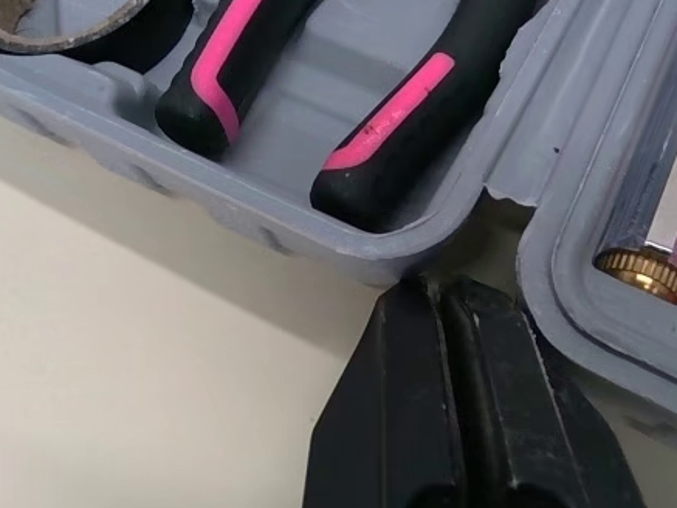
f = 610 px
Work out how far the pliers seen at (419,96) is from the camera's viewpoint.
Answer: Depth: 0.094 m.
Work out how far the tape roll seen at (87,36) is from the camera's viewpoint.
Answer: Depth: 0.111 m.
Work out how far the point at (459,82) is from the camera's viewpoint.
Answer: Depth: 0.096 m.
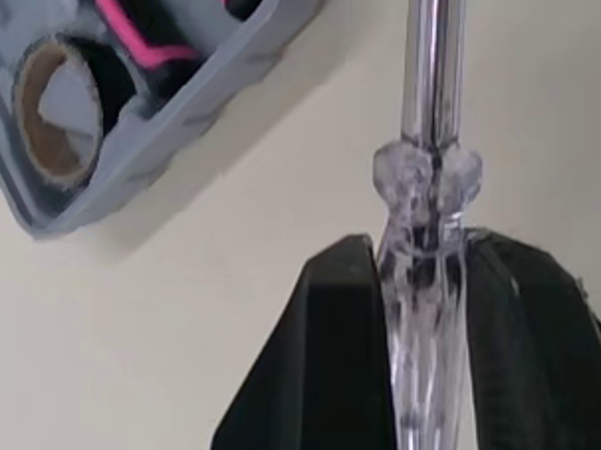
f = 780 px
Work out how far the point at (584,314) is from the camera's viewpoint.
Answer: Depth: 0.075 m.
Work out how far the point at (340,365) is from the camera's viewpoint.
Answer: Depth: 0.071 m.
Work out how far the point at (270,131) is from the camera's viewpoint.
Answer: Depth: 0.187 m.
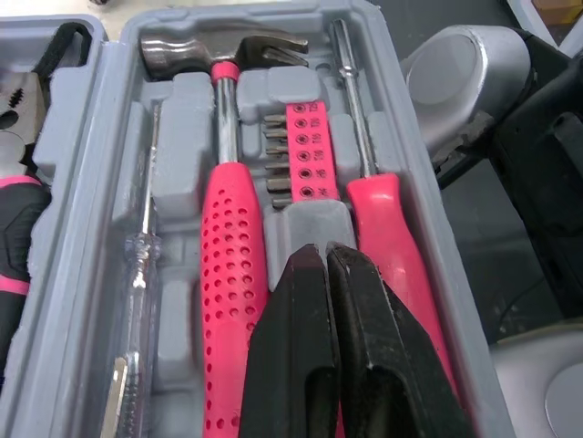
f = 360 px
Work out how far the pink-handled steel hammer seen at (223,274) is from the camera's viewpoint.
Answer: Depth: 0.110 m.
Work out how far the point at (176,259) is from the camera's viewpoint.
Answer: Depth: 0.122 m.
Work out how far the point at (445,107) is from the camera's viewpoint.
Answer: Depth: 0.270 m.
